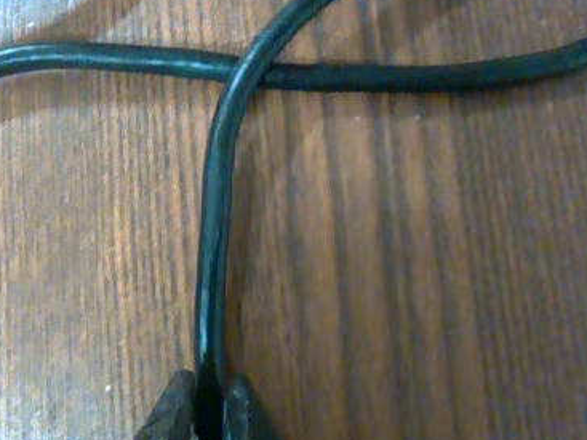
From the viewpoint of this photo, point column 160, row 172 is 108 millimetres away.
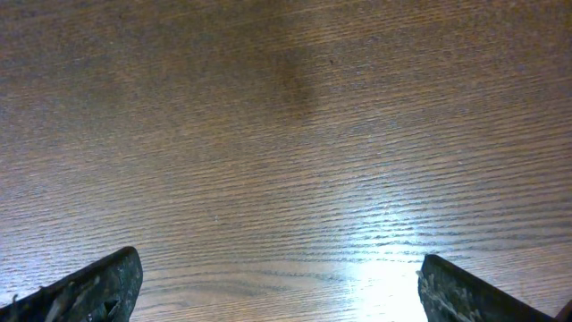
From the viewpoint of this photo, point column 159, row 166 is 160 millimetres away.
